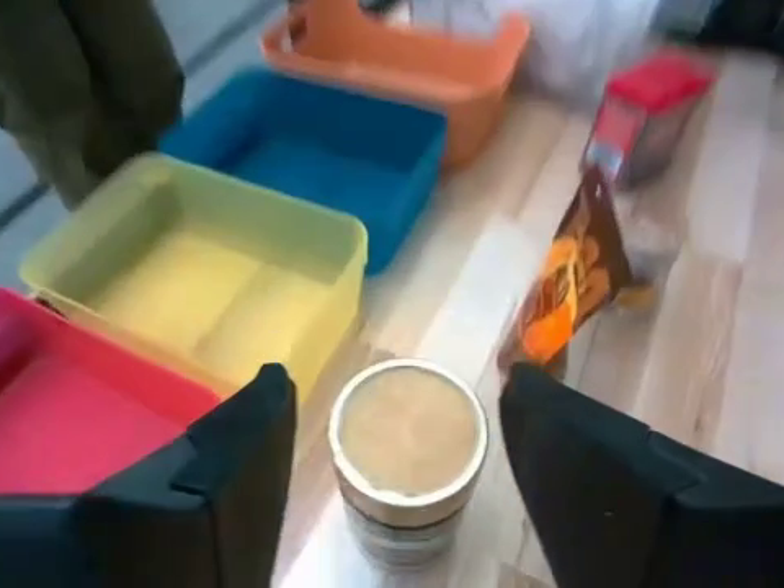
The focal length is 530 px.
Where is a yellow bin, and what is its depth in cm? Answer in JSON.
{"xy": [203, 267], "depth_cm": 41.2}
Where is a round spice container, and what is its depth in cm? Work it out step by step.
Location: (405, 423)
Opposite edges: (338, 479), (487, 442)
Span in the image = sqrt((487 - 338)^2 + (479 - 442)^2) = 154 px
Actual span ≈ 5.7 cm
Distance from the camera = focal length * actual span / span in the image = 530 * 5.7 / 154 = 19.6 cm
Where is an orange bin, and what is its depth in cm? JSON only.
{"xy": [405, 64], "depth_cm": 53.1}
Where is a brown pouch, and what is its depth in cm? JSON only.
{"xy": [583, 275], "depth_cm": 25.6}
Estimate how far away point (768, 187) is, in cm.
43.0
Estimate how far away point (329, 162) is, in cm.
47.9
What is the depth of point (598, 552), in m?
0.071
